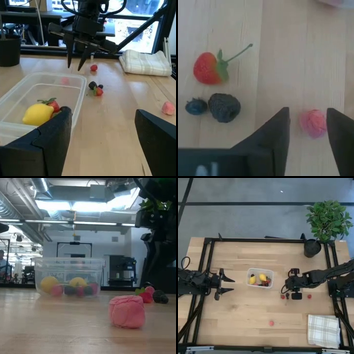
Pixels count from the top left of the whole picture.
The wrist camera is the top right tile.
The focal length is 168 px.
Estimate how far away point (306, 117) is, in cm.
16.3
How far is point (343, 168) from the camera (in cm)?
8.2
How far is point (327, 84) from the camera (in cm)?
17.9
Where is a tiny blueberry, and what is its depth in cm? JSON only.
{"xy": [196, 107], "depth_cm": 13.6}
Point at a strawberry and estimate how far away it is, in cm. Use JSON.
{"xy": [208, 68], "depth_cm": 13.7}
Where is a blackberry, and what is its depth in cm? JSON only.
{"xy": [223, 107], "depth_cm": 13.5}
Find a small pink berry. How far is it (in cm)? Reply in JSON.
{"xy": [313, 124], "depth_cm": 15.6}
